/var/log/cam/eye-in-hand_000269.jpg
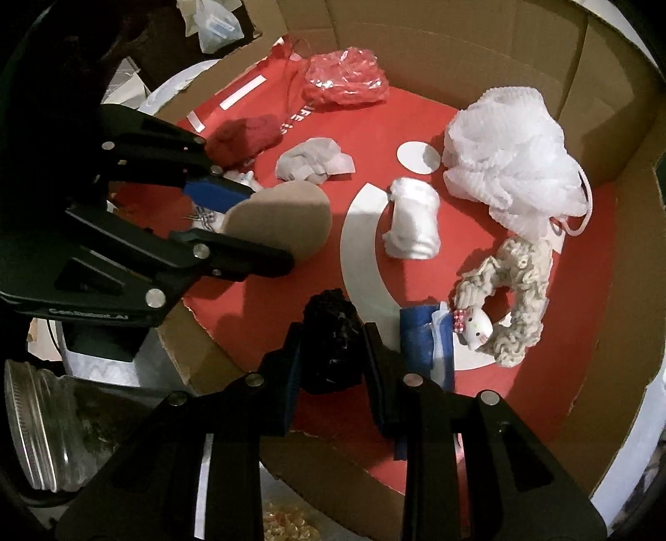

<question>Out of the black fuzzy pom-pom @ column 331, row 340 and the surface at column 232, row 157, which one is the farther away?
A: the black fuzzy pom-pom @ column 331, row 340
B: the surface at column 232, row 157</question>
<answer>B</answer>
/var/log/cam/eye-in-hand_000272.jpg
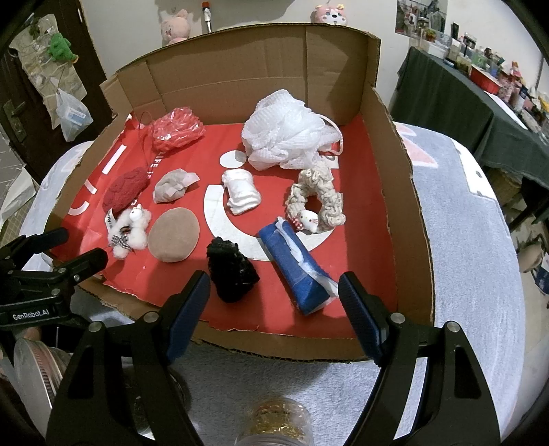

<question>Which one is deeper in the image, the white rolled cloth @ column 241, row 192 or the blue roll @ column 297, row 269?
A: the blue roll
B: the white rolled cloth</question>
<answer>B</answer>
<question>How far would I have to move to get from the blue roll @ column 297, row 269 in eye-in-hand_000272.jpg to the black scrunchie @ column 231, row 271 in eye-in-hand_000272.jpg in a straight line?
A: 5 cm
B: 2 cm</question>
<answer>A</answer>
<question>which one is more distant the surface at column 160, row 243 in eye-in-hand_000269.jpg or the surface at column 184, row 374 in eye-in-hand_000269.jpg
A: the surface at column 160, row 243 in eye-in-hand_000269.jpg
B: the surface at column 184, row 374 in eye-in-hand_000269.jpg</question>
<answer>B</answer>
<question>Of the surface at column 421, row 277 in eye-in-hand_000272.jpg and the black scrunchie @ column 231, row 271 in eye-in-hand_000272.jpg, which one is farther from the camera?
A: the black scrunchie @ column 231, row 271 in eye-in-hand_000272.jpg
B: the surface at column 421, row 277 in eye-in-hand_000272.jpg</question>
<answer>A</answer>
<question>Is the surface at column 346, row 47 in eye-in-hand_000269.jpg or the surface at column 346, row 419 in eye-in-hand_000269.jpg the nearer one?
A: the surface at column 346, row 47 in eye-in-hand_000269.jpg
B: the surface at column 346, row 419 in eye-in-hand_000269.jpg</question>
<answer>B</answer>
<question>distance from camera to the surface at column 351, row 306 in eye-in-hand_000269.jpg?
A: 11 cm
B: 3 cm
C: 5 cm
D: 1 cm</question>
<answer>A</answer>
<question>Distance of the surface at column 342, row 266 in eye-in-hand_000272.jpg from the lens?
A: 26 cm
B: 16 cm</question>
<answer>B</answer>
